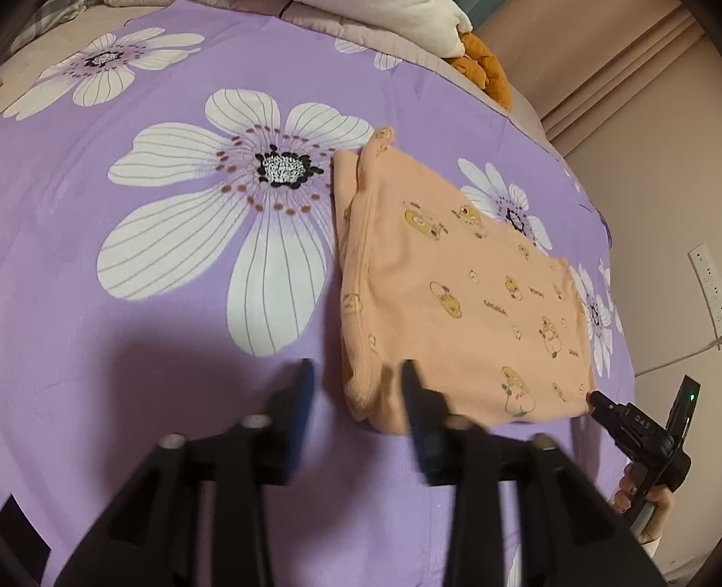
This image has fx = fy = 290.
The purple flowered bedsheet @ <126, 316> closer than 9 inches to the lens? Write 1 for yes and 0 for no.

1

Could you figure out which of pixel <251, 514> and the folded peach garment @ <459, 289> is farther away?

The folded peach garment @ <459, 289>

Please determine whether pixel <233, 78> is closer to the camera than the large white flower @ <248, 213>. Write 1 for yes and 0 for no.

0

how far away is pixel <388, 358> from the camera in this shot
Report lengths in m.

0.14 metres

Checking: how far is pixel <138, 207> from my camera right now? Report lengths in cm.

12 centimetres

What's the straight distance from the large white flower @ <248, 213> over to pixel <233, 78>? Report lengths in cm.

19 centimetres

